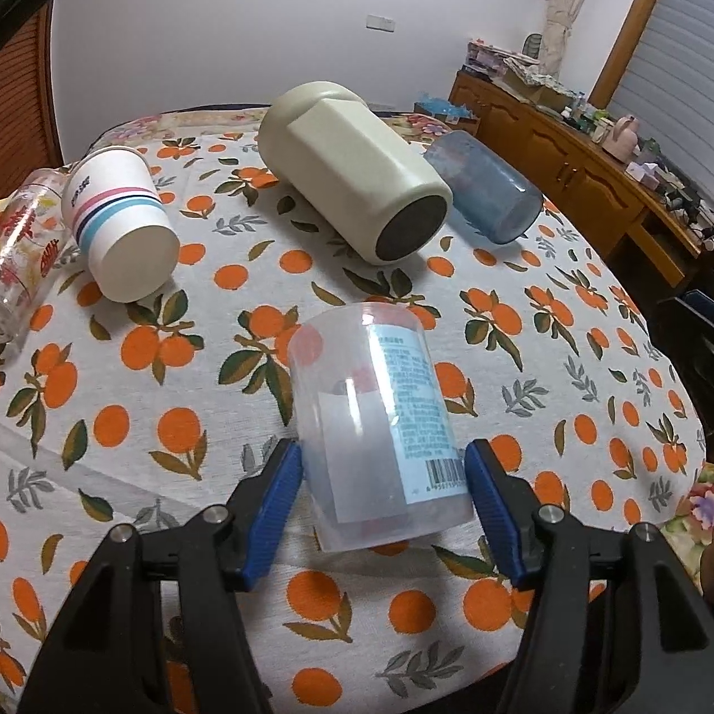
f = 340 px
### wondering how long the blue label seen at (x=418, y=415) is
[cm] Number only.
5.7

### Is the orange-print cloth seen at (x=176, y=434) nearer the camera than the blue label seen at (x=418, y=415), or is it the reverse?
blue label

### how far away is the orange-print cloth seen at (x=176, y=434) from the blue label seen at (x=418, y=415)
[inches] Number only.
4.1

